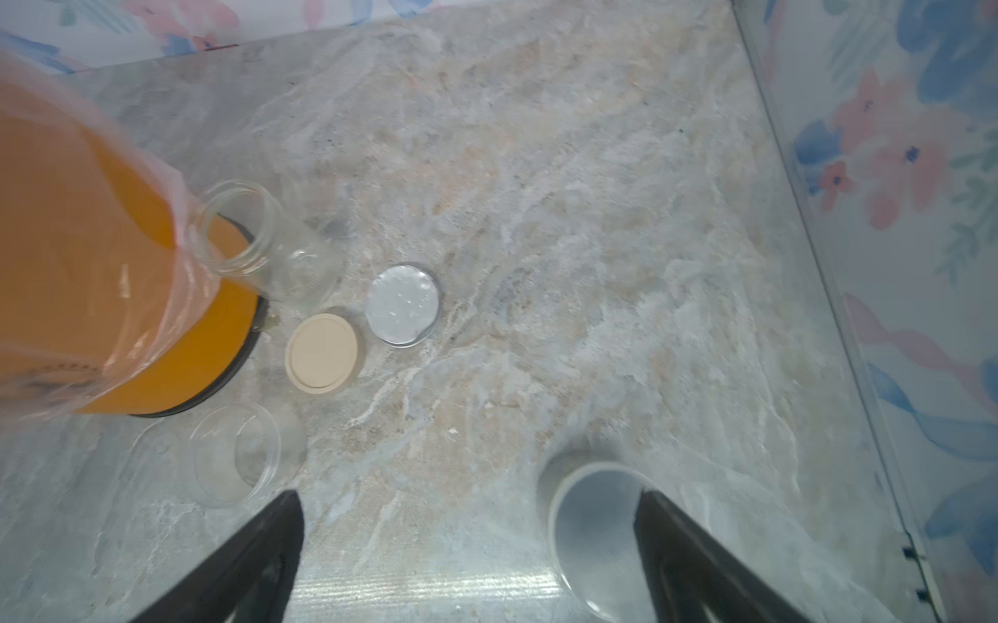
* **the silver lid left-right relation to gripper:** Left.
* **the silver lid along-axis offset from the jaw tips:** 28.8 centimetres.
